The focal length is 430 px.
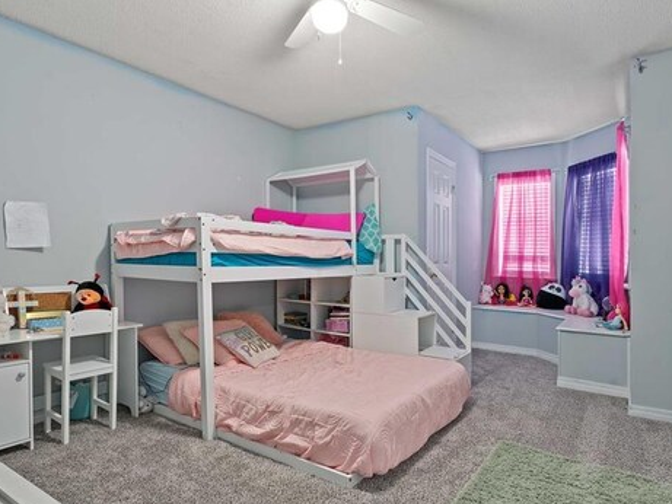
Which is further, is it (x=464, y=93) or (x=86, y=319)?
(x=464, y=93)

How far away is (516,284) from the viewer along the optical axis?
5544 mm

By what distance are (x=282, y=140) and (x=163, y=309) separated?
221 cm

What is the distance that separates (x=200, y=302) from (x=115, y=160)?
1422 millimetres

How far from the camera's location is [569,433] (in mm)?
2687

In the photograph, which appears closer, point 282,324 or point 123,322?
point 123,322

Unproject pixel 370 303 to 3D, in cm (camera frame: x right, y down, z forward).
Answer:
(30, 44, 368)

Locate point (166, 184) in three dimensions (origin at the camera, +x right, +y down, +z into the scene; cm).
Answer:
(-137, -55, 356)

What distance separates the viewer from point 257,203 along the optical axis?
14.5 feet

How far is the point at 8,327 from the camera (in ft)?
7.79

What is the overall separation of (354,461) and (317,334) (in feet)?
6.98

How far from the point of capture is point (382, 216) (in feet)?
14.3

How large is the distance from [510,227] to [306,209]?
8.83 ft

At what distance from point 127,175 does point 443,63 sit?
2.50 metres

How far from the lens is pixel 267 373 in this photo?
2.88m

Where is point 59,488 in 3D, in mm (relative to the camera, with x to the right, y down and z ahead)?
(-1287, 1103, 2002)

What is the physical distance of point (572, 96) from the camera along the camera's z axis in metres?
3.83

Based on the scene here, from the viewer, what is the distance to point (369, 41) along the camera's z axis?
2.91 m

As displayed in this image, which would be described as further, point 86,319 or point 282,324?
point 282,324

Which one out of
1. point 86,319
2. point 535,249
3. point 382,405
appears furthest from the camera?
point 535,249

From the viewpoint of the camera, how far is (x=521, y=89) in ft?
12.1

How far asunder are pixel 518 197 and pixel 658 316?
9.21 feet

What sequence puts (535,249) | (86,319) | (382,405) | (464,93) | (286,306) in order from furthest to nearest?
(535,249) > (286,306) > (464,93) > (86,319) > (382,405)
